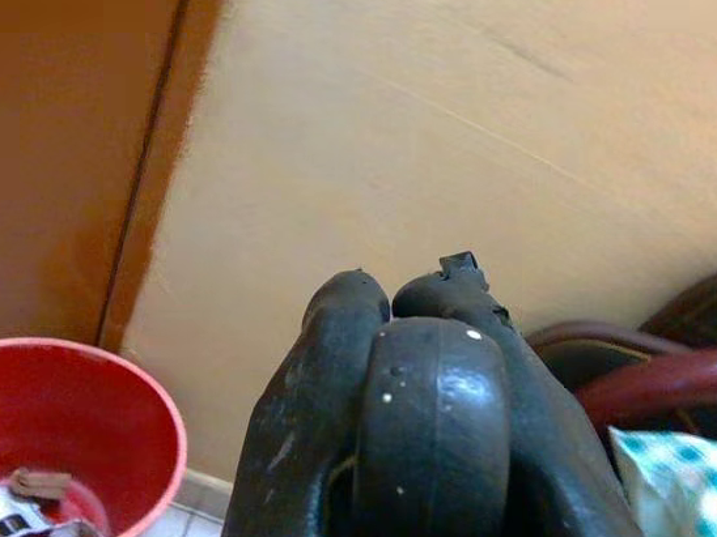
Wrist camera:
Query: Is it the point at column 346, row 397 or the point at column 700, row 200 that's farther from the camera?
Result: The point at column 700, row 200 sits farther back.
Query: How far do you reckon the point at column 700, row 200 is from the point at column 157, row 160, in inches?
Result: ~21.4 in
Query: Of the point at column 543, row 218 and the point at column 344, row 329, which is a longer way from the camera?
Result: The point at column 543, row 218, by depth.
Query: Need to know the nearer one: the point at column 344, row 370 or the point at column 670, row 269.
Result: The point at column 344, row 370 is the nearer one.
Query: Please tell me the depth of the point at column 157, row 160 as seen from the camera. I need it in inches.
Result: Somewhere near 21.5 in.
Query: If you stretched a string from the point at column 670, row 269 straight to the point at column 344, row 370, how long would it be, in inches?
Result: 23.1 in or so.
